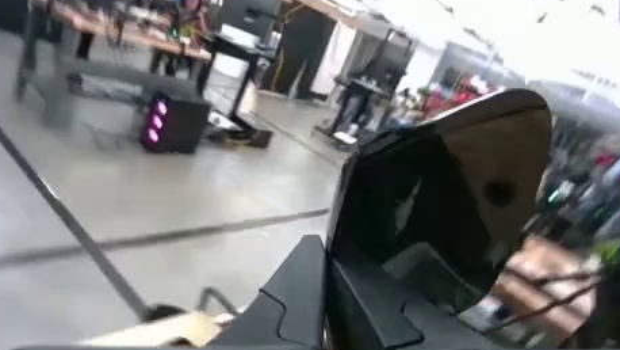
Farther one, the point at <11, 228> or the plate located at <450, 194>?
the point at <11, 228>
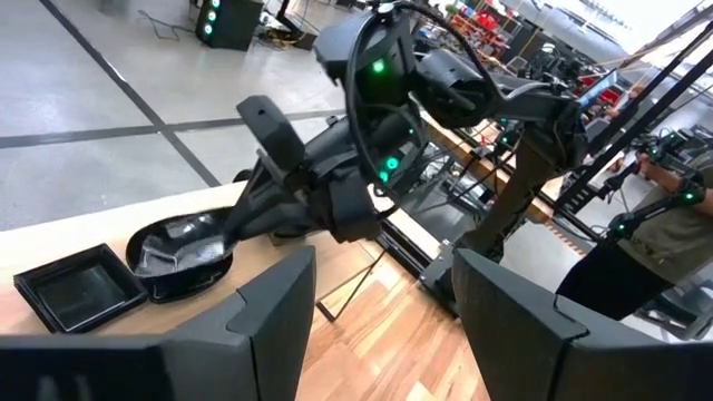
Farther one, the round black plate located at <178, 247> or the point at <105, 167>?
the point at <105, 167>
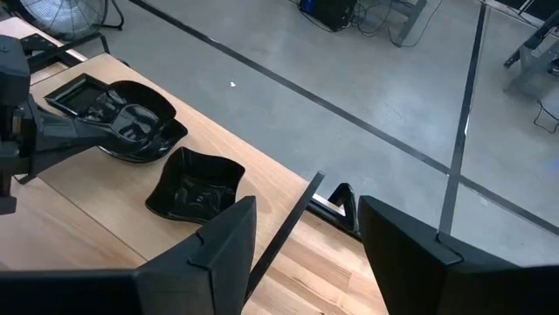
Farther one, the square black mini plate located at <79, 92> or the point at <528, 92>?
the point at <528, 92>
